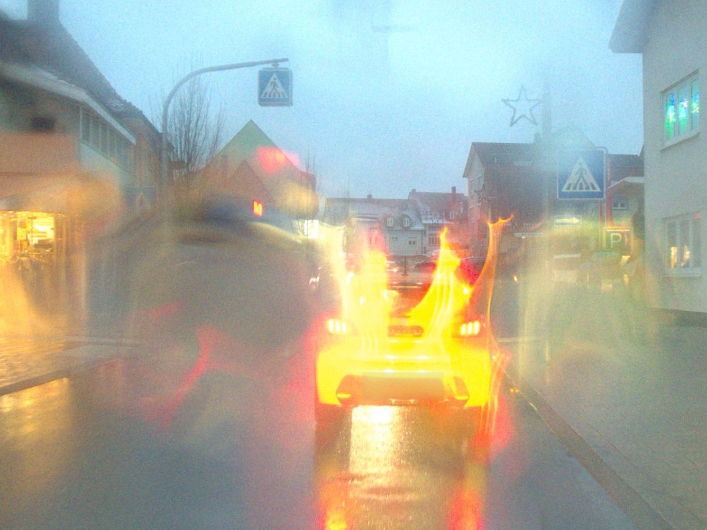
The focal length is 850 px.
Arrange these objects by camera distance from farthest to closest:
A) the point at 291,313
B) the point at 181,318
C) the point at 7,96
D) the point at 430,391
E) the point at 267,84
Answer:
the point at 291,313, the point at 7,96, the point at 181,318, the point at 267,84, the point at 430,391

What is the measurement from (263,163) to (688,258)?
202ft

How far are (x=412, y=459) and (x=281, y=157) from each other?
7091 centimetres

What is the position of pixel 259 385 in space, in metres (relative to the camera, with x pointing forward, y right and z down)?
(11.09, -1.20, 1.47)

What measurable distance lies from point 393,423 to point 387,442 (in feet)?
0.53

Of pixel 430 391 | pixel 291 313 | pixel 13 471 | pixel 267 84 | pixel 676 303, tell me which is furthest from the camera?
pixel 291 313

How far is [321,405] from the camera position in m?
7.67

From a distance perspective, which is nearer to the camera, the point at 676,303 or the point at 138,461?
the point at 138,461

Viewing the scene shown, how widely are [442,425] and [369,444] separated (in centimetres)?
66

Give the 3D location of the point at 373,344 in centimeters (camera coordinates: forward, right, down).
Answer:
(768, 18, 68)

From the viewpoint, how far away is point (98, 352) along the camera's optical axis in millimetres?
16080

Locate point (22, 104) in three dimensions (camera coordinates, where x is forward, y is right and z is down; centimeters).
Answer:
(2871, -1077, -499)

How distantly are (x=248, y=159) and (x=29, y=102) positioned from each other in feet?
155

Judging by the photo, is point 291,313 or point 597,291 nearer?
point 597,291

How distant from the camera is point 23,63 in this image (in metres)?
30.6

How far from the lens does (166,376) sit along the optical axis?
784 inches

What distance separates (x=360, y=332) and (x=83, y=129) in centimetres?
2107

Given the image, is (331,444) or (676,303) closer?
(331,444)

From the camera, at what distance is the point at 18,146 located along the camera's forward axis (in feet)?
85.4

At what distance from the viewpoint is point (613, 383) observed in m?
10.6

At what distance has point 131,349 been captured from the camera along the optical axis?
54.7 ft

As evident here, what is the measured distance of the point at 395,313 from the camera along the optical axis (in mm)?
7782

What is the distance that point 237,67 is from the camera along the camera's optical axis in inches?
782
